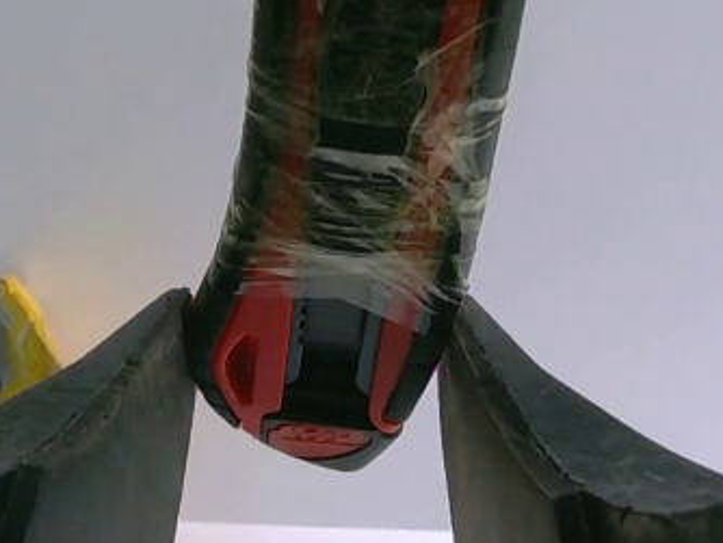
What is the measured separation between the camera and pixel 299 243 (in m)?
0.117

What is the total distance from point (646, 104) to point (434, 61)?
0.559m

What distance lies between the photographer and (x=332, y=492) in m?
0.750

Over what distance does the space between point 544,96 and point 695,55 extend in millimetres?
109

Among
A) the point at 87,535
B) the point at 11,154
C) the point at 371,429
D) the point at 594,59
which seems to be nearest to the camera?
the point at 87,535

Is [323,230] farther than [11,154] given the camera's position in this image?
No

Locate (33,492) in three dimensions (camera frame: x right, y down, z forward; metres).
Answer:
(-0.028, 0.019, 0.074)

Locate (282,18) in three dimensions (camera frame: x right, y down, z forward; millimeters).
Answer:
(-9, -30, 97)

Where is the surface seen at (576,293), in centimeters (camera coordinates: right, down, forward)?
(17.0, 1.6, 68.1)

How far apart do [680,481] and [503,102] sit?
51 mm

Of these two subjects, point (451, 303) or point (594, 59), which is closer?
point (451, 303)

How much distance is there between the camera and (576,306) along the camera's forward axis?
686 mm

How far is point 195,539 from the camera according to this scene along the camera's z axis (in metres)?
0.742

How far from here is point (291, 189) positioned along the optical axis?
111mm

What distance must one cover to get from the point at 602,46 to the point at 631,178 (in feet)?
0.341

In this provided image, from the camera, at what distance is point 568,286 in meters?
0.679

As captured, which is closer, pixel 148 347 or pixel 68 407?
pixel 68 407

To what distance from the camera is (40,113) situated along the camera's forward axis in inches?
24.65

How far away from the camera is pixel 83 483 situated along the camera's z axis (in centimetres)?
8.6

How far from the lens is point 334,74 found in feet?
0.330

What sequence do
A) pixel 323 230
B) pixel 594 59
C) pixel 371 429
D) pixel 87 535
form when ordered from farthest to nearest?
pixel 594 59 > pixel 371 429 > pixel 323 230 > pixel 87 535

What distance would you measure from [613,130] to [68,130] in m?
0.407
